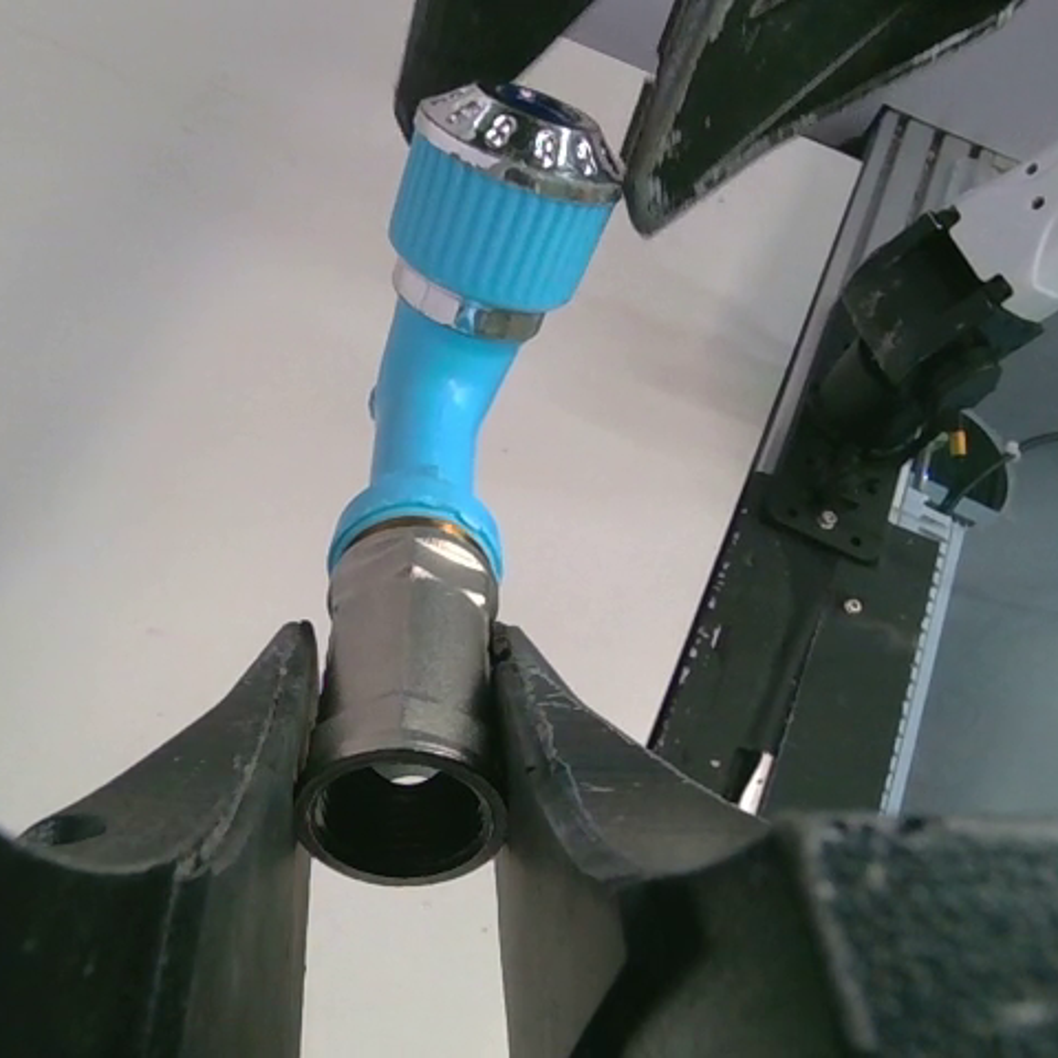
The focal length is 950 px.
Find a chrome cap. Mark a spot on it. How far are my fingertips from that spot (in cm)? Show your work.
Where the fingertips would meet: at (407, 645), depth ≈ 14.9 cm
Chrome cap: at (499, 126), depth ≈ 15.3 cm
Forward = object depth − fingertip depth = 15.3 − 14.9 = 0.4 cm
Right of the fingertips ≈ 1.5 cm
Down from the fingertips ≈ -8.3 cm
Distance = √(forward² + right² + down²) = √(0.4² + 1.5² + (-8.3)²) = 8.4 cm
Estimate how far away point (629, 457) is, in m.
0.578
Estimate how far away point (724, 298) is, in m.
0.645
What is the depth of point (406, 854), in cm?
12.0
